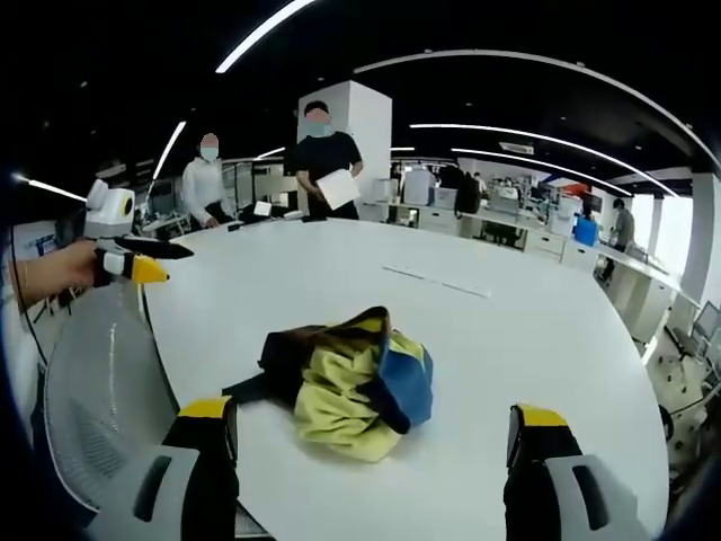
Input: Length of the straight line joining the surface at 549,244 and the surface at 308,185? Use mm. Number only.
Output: 2158
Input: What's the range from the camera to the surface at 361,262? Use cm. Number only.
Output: 70.1
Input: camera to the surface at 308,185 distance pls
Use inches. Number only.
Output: 59.0
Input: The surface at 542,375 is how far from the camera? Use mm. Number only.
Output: 275
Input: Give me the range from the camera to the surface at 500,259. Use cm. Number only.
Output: 79.9
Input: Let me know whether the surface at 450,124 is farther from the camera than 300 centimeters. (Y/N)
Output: Y
